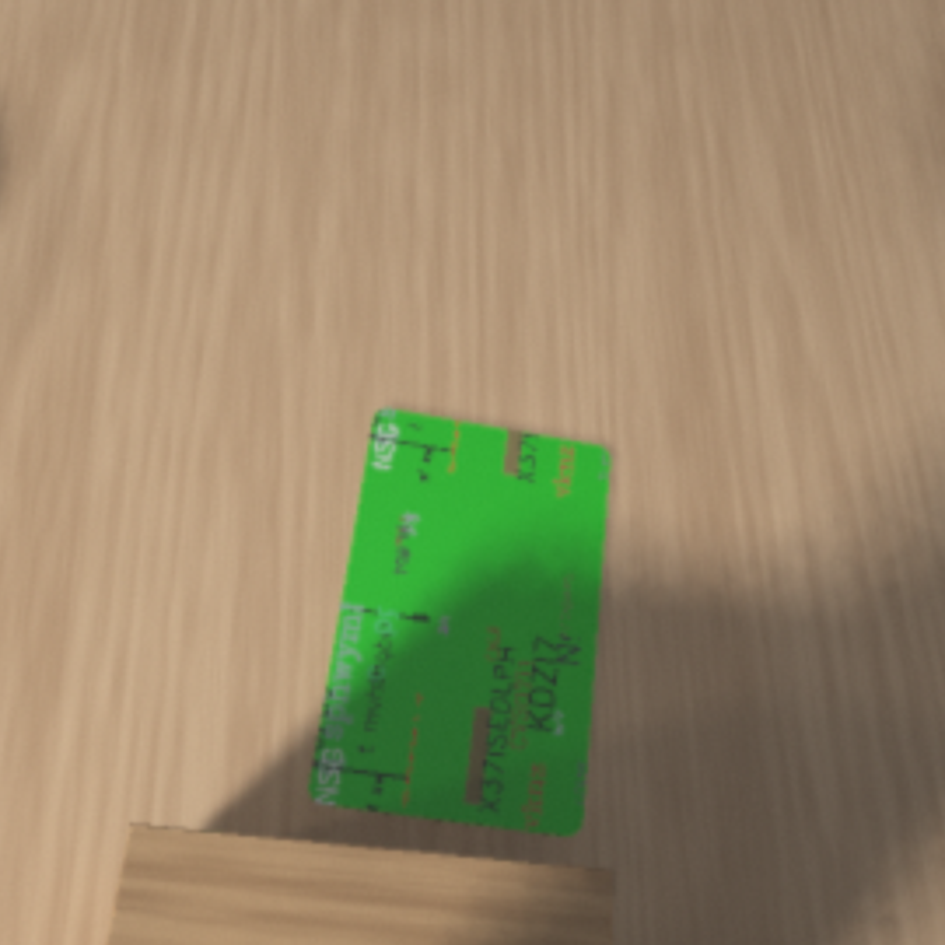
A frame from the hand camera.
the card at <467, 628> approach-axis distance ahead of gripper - 5 inches
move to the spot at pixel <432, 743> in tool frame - 1 inch left / 4 inches down / 5 inches forward
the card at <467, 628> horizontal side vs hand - left
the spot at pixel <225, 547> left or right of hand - left
